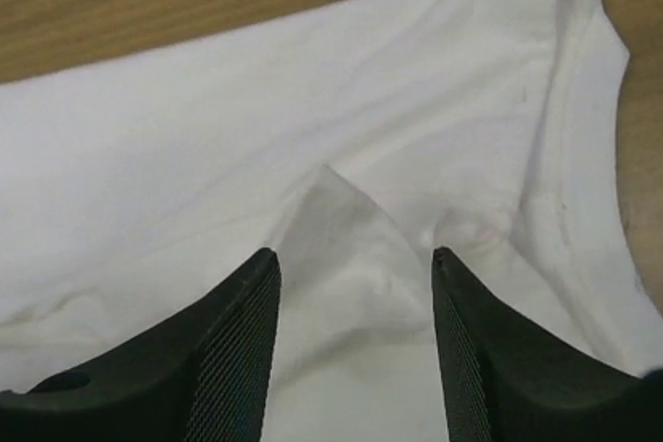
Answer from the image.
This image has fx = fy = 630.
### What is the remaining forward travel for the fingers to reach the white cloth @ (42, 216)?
About 11.0 centimeters along the axis.

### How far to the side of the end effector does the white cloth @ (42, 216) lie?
16.2 centimeters to the left, roughly.

